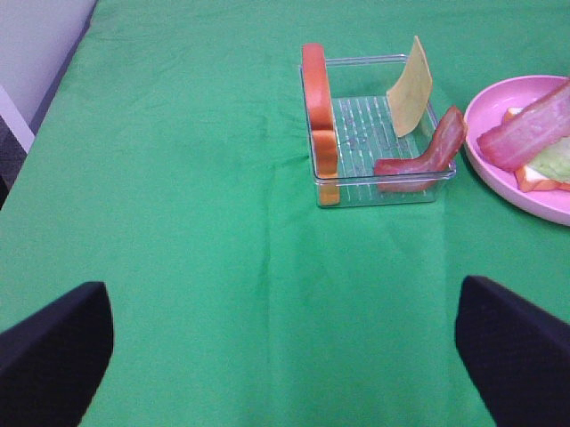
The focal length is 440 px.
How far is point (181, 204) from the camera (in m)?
0.454
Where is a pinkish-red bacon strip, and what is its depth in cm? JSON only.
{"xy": [509, 146], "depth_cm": 45.7}
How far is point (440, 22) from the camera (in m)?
0.656
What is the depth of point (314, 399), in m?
0.331
